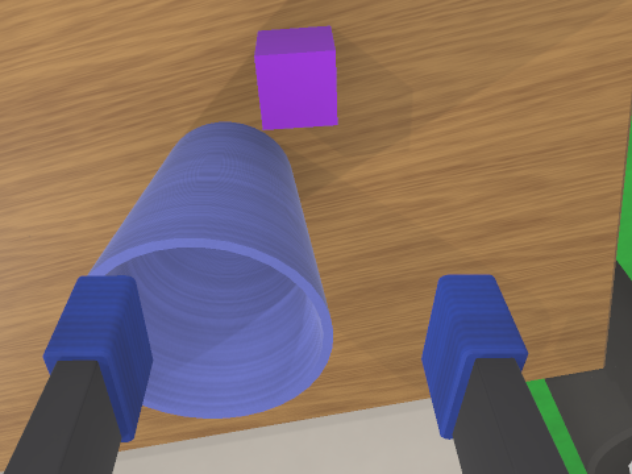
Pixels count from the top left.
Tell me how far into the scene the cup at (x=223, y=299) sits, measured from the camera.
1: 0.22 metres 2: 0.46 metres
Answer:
1: 0.22 metres
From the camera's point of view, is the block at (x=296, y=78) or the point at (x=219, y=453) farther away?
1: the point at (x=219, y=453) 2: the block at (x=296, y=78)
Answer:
1: the point at (x=219, y=453)
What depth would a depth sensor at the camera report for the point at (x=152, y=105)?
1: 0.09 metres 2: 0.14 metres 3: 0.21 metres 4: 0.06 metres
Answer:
3: 0.21 metres
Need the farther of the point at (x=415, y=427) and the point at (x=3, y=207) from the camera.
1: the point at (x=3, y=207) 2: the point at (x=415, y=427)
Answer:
2: the point at (x=415, y=427)
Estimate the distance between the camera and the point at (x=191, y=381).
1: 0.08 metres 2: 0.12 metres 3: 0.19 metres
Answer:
3: 0.19 metres
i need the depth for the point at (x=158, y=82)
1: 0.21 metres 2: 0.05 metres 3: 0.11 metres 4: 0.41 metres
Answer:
1: 0.21 metres
